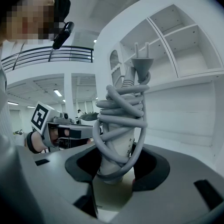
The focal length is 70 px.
Say whether the spot at 79,86 is located less than 200 inches from the camera that shot this. (Y/N)
Y
Order the wrapped handle @ 119,131 and the spot at 153,131 by distance to the camera: which is closest? Answer in a sentence.
It looks like the wrapped handle @ 119,131 is nearer.
How much is the distance from the spot at 160,66 to the wrapped handle @ 119,131 (inches)? Tell me briefly.
Roughly 29.6 inches.
How far is the spot at 105,138 from where the picture was taken (inches)? Tell me briefly.
About 2.8 inches from the camera.
Quick one: depth of the spot at 60,100 (inches)? Tell me briefly.
Close to 123.6 inches.
Let me know the depth of the spot at 77,95. Report lengths in inches. Answer in a sentence.
It's about 125.2 inches away.
how far away is the spot at 140,77 from the camera in this shot
Report lengths in inches. Answer in a sentence.
It's 3.4 inches away.
